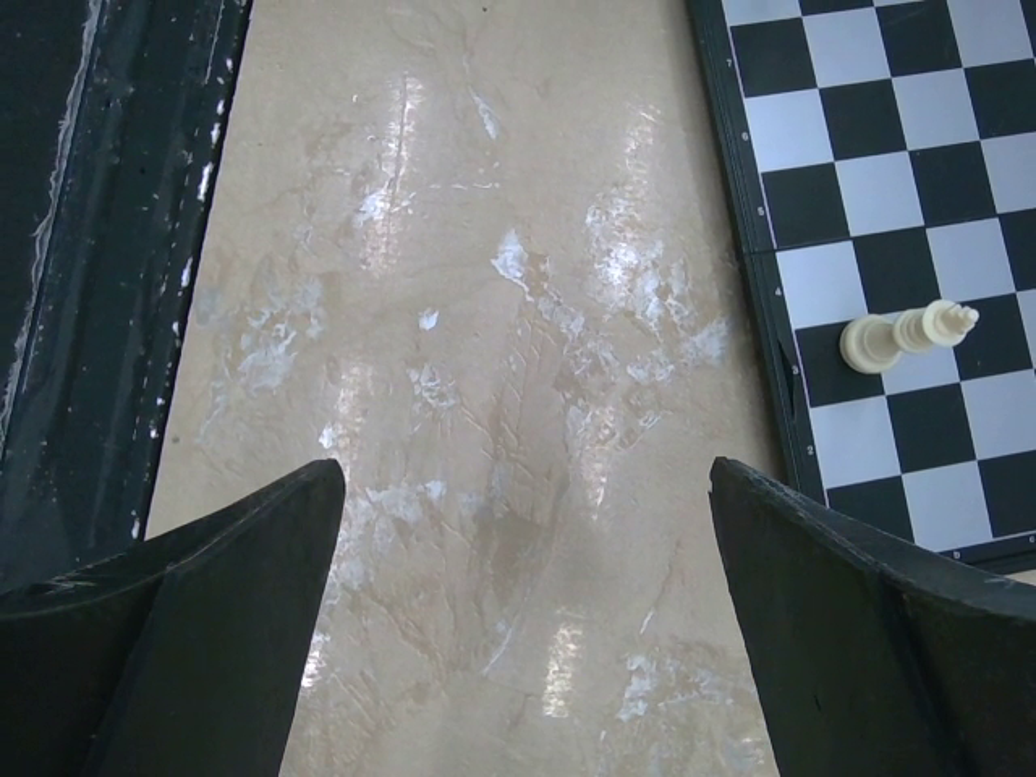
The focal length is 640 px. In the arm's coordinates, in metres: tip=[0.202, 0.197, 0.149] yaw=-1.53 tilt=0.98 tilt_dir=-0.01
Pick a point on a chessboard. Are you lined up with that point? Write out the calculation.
Chessboard: pixel (876, 120)
Going straight down, the gripper lands at: (507, 468)
Gap right in the image: about 0.168 m
Gap up in the image: about 0.157 m
Image right, in the arm's axes = (cos(yaw), sin(yaw)) = (cos(-1.53), sin(-1.53)) = (0.041, -0.999)
Image up, in the arm's axes = (-sin(yaw), cos(yaw)) = (0.999, 0.041)
Move = gap right * image right + gap up * image up = 0.168 * (0.041, -0.999) + 0.157 * (0.999, 0.041) = (0.164, -0.161) m
Target = tip + move = (0.202, 0.197) + (0.164, -0.161) = (0.366, 0.036) m
Distance to move = sqrt(0.164^2 + (-0.161)^2) = 0.230 m
Lined up (within 0.02 m)? 0.230 >= 0.02, so no
